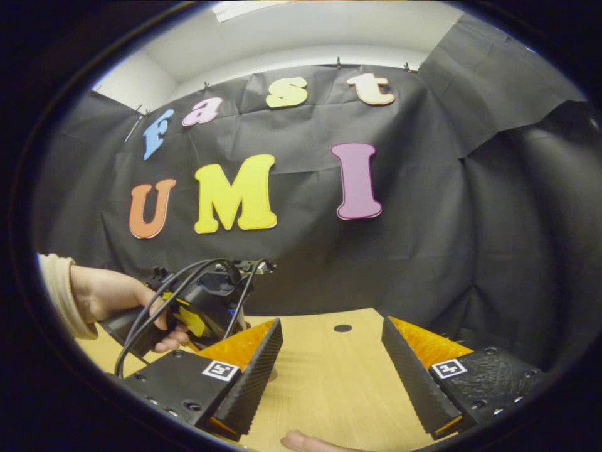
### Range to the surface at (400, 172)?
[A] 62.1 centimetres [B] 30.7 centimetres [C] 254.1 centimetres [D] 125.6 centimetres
A

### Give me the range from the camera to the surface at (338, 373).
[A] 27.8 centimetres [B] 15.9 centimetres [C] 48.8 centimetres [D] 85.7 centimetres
A

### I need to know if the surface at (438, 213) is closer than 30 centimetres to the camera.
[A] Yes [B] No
B

